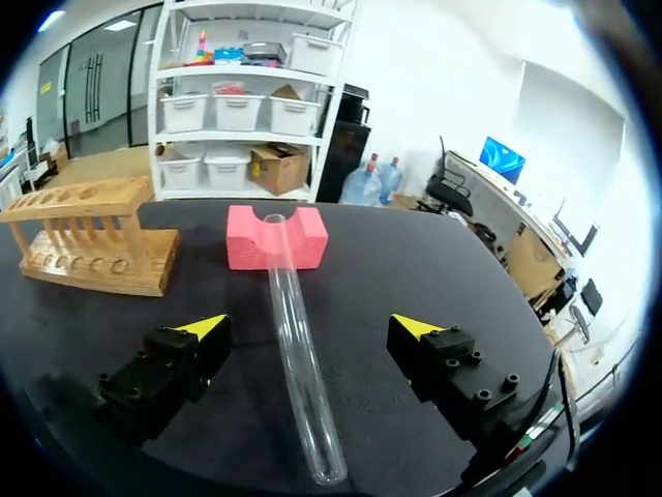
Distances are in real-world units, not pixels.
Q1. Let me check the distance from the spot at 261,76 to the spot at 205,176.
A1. roughly 0.84 m

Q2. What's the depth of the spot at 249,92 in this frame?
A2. roughly 1.19 m

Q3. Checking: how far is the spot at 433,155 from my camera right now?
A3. roughly 2.09 m

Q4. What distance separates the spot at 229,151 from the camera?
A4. roughly 1.32 m

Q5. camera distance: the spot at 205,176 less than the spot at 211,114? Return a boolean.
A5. false

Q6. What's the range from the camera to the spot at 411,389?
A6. roughly 0.12 m

